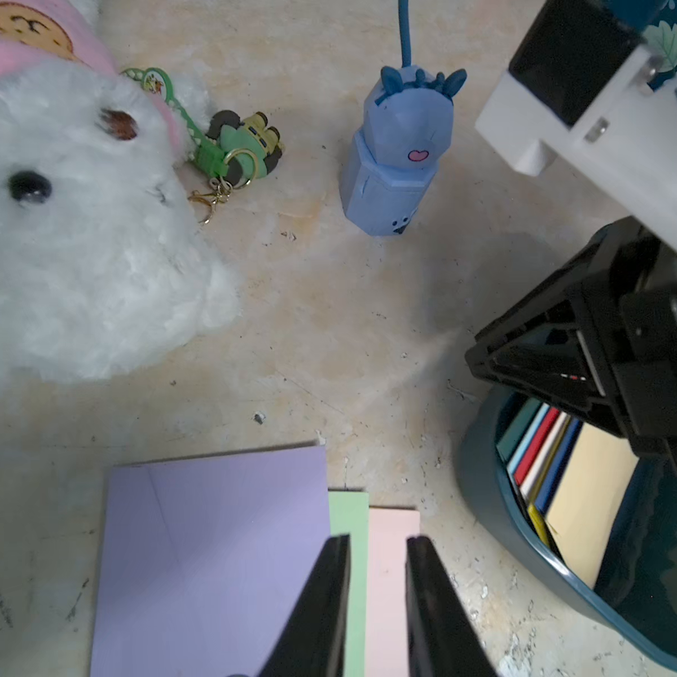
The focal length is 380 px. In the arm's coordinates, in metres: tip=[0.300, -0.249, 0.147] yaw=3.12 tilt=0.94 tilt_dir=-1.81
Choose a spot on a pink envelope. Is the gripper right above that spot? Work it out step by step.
Pink envelope: pixel (390, 562)
Where the gripper would land: (317, 542)
Gap right in the image ≈ 0.043 m
Gap up in the image ≈ -0.010 m
Image right, in the arm's axes = (cos(yaw), sin(yaw)) = (cos(3.12), sin(3.12)) = (-1.000, 0.022)
Image up, in the arm's axes = (-sin(yaw), cos(yaw)) = (-0.022, -1.000)
Move = gap right · image right + gap up · image up = 0.043 · (-1.000, 0.022) + (-0.010) · (-0.022, -1.000) = (-0.043, 0.011) m
Target = tip + move = (0.300, -0.249) + (-0.043, 0.011) = (0.257, -0.238) m
Distance to move = √((-0.043)² + 0.011²) = 0.044 m
Lined up (within 0.02 m)? 0.044 ≥ 0.02, so no
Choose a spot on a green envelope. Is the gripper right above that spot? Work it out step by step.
Green envelope: pixel (344, 518)
Where the gripper would land: (317, 542)
Gap right in the image ≈ 0.016 m
Gap up in the image ≈ 0.011 m
Image right, in the arm's axes = (cos(yaw), sin(yaw)) = (cos(3.12), sin(3.12)) = (-1.000, 0.022)
Image up, in the arm's axes = (-sin(yaw), cos(yaw)) = (-0.022, -1.000)
Move = gap right · image right + gap up · image up = 0.016 · (-1.000, 0.022) + 0.011 · (-0.022, -1.000) = (-0.016, -0.011) m
Target = tip + move = (0.300, -0.249) + (-0.016, -0.011) = (0.284, -0.260) m
Distance to move = √((-0.016)² + (-0.011)²) = 0.019 m
Lined up (within 0.02 m)? 0.019 < 0.02, so yes
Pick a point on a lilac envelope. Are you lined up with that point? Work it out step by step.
Lilac envelope: pixel (210, 557)
Where the gripper would land: (317, 542)
Gap right in the image ≈ -0.054 m
Gap up in the image ≈ -0.006 m
Image right, in the arm's axes = (cos(yaw), sin(yaw)) = (cos(3.12), sin(3.12)) = (-1.000, 0.022)
Image up, in the arm's axes = (-sin(yaw), cos(yaw)) = (-0.022, -1.000)
Move = gap right · image right + gap up · image up = -0.054 · (-1.000, 0.022) + (-0.006) · (-0.022, -1.000) = (0.054, 0.005) m
Target = tip + move = (0.300, -0.249) + (0.054, 0.005) = (0.354, -0.244) m
Distance to move = √(0.054² + 0.005²) = 0.054 m
Lined up (within 0.02 m)? 0.054 ≥ 0.02, so no
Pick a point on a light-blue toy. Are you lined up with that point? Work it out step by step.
Light-blue toy: pixel (396, 153)
Where the gripper would land: (317, 542)
Gap right in the image ≈ 0.025 m
Gap up in the image ≈ 0.205 m
Image right, in the arm's axes = (cos(yaw), sin(yaw)) = (cos(3.12), sin(3.12)) = (-1.000, 0.022)
Image up, in the arm's axes = (-sin(yaw), cos(yaw)) = (-0.022, -1.000)
Move = gap right · image right + gap up · image up = 0.025 · (-1.000, 0.022) + 0.205 · (-0.022, -1.000) = (-0.030, -0.204) m
Target = tip + move = (0.300, -0.249) + (-0.030, -0.204) = (0.270, -0.453) m
Distance to move = √((-0.030)² + (-0.204)²) = 0.206 m
Lined up (within 0.02 m)? 0.206 ≥ 0.02, so no
